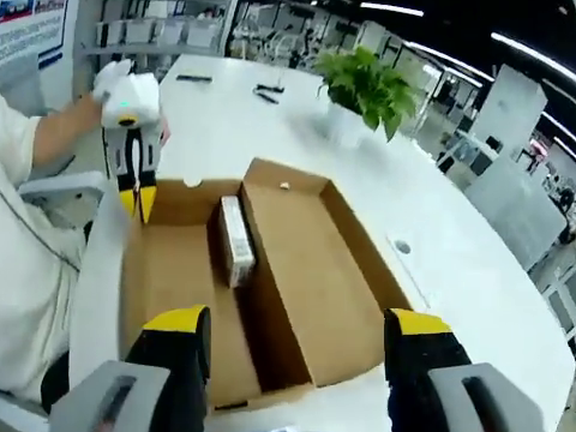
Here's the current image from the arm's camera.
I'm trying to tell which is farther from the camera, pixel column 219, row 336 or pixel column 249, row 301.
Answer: pixel column 249, row 301
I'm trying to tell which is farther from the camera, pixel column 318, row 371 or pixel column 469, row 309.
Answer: pixel column 469, row 309
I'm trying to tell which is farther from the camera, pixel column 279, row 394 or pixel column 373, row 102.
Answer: pixel column 373, row 102
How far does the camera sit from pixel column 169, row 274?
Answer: 31.9 cm
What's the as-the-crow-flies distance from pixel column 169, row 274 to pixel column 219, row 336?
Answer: 11.2 cm
